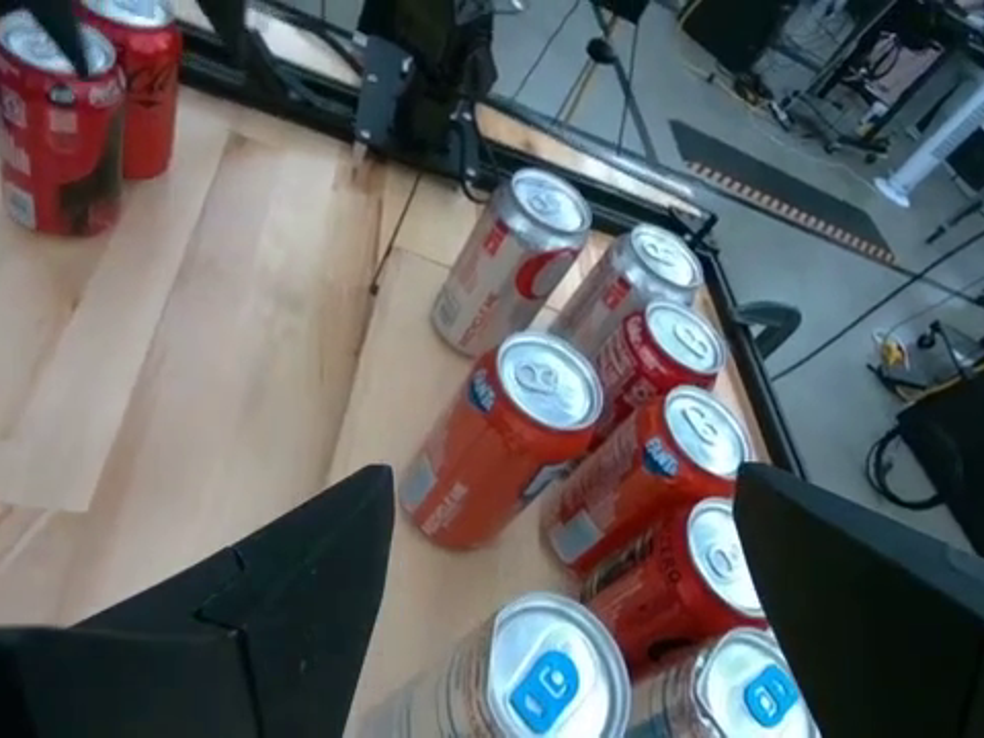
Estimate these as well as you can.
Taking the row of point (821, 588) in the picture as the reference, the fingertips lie above it.
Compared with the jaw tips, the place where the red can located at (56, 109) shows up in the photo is higher.
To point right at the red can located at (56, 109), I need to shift 0.259 m to the left and 0.065 m up.
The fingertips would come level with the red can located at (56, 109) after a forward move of 0.290 m.
